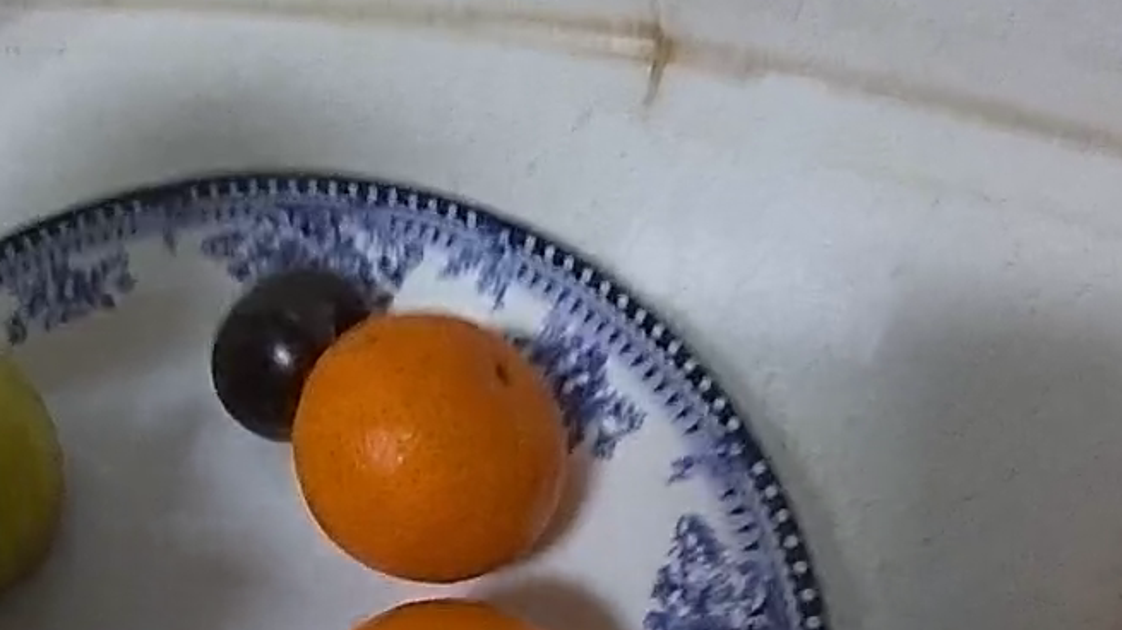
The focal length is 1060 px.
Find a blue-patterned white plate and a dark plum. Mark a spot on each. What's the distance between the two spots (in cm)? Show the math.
Blue-patterned white plate: at (699, 579), depth ≈ 14.7 cm
Dark plum: at (274, 356), depth ≈ 16.9 cm
Difference in the image plane ≈ 7.2 cm
Depth difference = 16.9 - 14.7 = 2.2 cm
Straight-line distance = √(difference in the image plane² + depth difference²) = √(7.2² + 2.2²) = 7.5 cm
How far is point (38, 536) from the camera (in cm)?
17.1
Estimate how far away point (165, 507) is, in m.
0.179
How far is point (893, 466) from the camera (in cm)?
16.3
